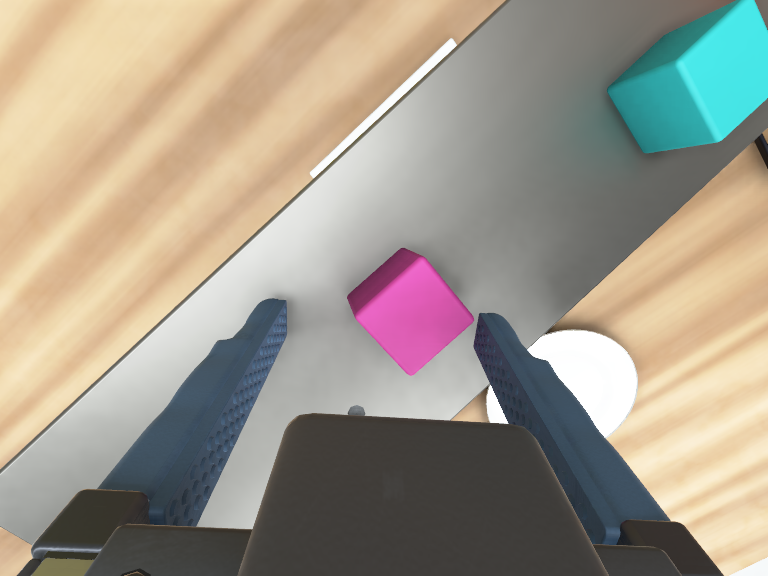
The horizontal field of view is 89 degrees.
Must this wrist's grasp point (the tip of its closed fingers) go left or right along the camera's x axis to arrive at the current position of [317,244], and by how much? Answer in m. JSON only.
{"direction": "left", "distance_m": 0.028}

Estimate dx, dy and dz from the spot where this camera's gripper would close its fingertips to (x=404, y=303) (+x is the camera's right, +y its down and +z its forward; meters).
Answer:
(0.008, -0.010, -0.025)

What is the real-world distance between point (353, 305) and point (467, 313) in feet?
0.14

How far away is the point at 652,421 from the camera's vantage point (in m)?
0.37

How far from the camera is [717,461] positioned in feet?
1.26

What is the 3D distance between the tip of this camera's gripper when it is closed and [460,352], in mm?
46

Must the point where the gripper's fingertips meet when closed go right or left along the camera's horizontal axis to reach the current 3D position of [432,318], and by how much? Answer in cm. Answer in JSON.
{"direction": "right", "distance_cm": 1.9}

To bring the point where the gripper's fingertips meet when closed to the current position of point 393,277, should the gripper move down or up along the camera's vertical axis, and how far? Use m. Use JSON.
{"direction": "up", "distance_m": 0.019}

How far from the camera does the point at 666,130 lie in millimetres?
165

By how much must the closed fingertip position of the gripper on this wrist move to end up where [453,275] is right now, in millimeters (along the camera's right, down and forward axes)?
(33, -21, 13)

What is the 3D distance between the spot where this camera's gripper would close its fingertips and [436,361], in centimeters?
3.8

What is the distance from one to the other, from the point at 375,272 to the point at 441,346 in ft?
0.14

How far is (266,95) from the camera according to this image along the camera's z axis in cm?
26.7

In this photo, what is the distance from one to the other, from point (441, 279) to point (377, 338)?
3.2 cm

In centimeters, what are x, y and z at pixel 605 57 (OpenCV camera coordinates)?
(9.8, -10.2, 17.3)

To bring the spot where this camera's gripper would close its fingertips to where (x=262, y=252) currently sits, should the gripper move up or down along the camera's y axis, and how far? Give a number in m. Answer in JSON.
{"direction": "up", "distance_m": 0.030}

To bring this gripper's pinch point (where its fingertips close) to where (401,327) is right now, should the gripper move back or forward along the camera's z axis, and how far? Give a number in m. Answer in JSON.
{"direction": "back", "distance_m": 0.023}

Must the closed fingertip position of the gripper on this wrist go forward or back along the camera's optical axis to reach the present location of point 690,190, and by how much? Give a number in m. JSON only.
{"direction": "forward", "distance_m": 0.027}

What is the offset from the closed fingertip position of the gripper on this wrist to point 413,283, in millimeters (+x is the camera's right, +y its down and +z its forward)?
(11, -17, -26)

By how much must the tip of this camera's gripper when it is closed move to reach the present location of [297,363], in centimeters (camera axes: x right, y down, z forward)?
(-3.8, 1.9, 0.8)
